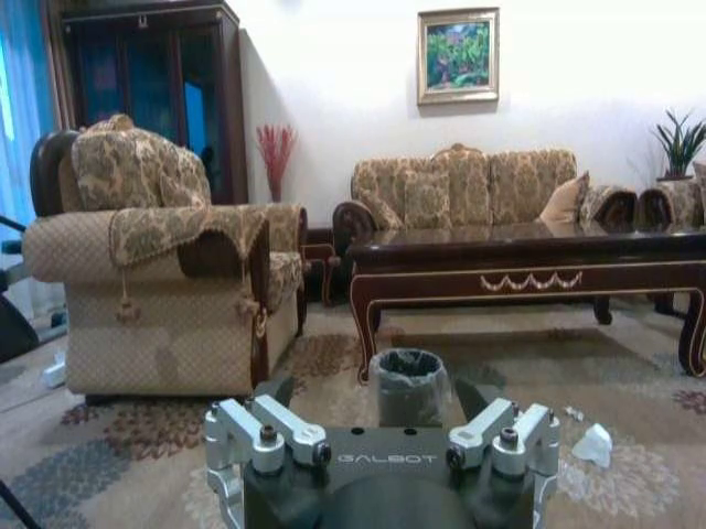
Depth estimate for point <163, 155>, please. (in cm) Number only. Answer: 193.8
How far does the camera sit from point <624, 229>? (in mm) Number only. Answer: 1748
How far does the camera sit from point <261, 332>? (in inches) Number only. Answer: 62.0
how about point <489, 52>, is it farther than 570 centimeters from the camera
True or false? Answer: False
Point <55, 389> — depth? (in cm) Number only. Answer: 179.8
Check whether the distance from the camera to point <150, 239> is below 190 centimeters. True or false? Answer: True
